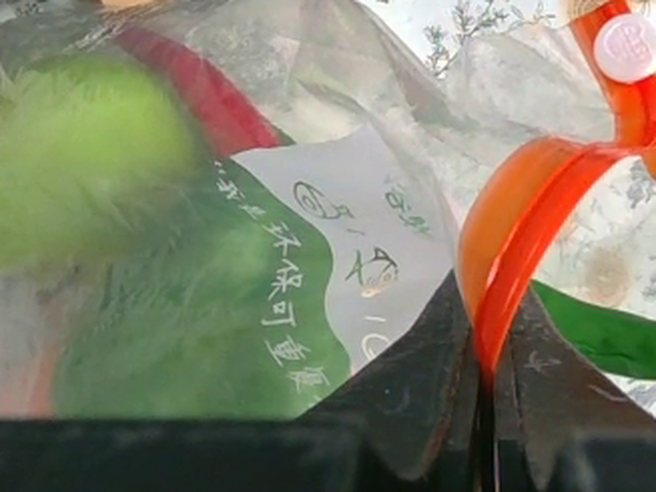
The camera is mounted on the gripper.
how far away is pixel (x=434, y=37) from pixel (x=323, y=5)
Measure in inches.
2.4
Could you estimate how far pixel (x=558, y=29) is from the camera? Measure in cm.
41.4
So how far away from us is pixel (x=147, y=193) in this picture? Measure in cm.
27.9
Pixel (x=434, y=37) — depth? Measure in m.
0.402
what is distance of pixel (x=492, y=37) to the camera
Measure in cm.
40.3
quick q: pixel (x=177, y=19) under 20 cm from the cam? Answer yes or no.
No
